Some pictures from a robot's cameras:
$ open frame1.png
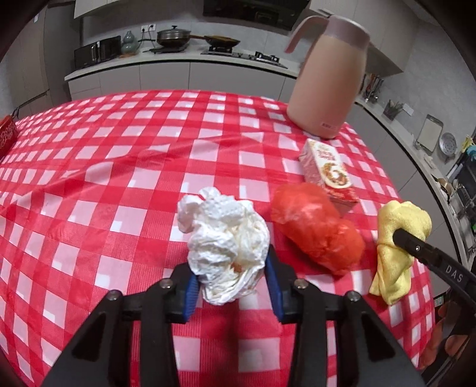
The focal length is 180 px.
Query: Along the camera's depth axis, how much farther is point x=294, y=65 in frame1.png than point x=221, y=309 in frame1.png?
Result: ~1.274 m
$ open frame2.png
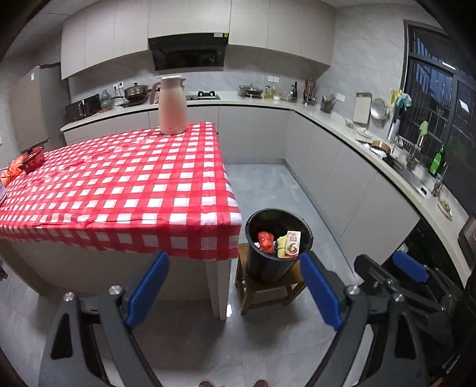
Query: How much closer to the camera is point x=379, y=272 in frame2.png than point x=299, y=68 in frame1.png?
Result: 1.214 m
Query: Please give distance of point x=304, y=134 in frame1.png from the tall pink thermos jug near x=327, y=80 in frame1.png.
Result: ~0.119 m
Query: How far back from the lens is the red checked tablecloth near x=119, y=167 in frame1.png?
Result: ~0.186 m
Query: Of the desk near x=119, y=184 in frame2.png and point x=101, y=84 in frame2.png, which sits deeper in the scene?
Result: point x=101, y=84 in frame2.png
